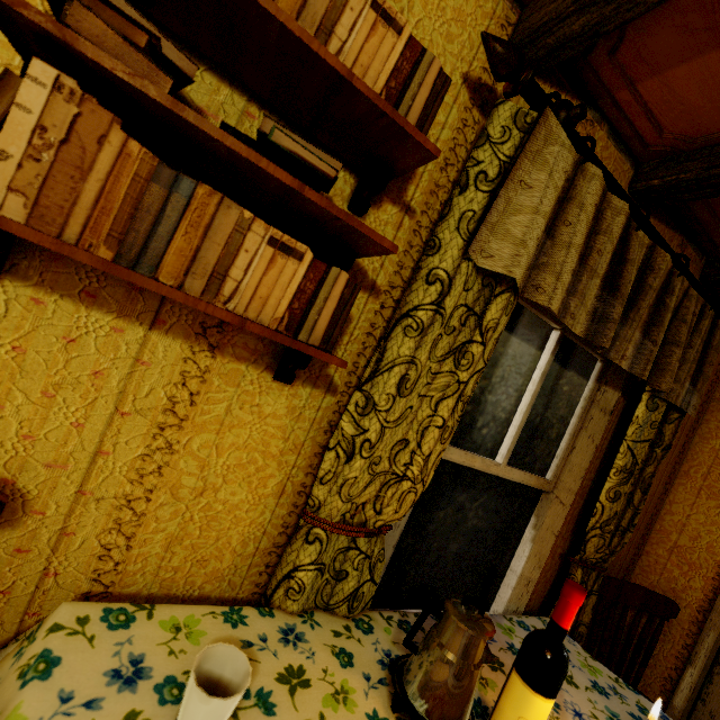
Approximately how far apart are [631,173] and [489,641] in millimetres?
2016

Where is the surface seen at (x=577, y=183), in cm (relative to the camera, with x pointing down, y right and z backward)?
(-57, 70, -116)

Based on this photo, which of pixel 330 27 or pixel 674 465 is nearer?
pixel 330 27

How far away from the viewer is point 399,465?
3.76 ft

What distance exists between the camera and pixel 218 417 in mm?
1030

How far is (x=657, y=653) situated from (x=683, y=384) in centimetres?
170

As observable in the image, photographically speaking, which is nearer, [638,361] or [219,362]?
[219,362]

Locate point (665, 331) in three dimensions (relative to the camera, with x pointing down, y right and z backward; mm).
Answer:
(-127, 1356, -1599)

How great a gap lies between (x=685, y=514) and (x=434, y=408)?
7.43 ft

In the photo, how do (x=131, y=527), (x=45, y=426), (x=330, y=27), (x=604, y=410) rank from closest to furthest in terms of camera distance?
(x=330, y=27)
(x=45, y=426)
(x=131, y=527)
(x=604, y=410)

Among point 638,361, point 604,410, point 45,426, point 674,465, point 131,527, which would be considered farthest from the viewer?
point 674,465

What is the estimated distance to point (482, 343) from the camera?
1157 mm

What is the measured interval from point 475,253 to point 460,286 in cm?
10

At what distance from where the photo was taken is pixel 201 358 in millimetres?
980

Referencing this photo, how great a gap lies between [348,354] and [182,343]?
481 millimetres

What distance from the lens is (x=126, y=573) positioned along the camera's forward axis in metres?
1.01

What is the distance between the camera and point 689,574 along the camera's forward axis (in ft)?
7.07

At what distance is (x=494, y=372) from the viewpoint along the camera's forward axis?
1.55 meters

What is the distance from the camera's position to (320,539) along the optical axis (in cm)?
109

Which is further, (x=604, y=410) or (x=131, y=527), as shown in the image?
(x=604, y=410)

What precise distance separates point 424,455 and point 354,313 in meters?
0.51

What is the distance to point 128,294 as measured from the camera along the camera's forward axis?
2.89 feet

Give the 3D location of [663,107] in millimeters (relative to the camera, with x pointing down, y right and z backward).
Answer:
(-914, 1097, -1303)
